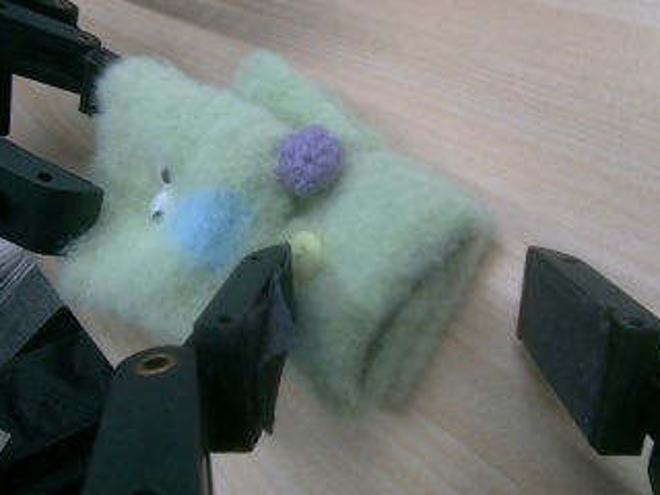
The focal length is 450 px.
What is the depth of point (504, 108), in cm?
14.5
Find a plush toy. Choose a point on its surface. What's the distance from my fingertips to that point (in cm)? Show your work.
Where the fingertips would meet: pixel (401, 273), depth: about 11.2 cm
Plush toy: pixel (240, 170), depth: about 11.8 cm
Forward = object depth - fingertip depth = 11.8 - 11.2 = 0.6 cm
Right of the fingertips: about -4.2 cm
Down from the fingertips: about -2.7 cm
Distance = sqrt(forward^2 + right^2 + down^2) = sqrt(0.6^2 + (-4.2)^2 + (-2.7)^2) = 5.0 cm
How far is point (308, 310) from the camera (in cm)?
9.8
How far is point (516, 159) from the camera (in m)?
0.14
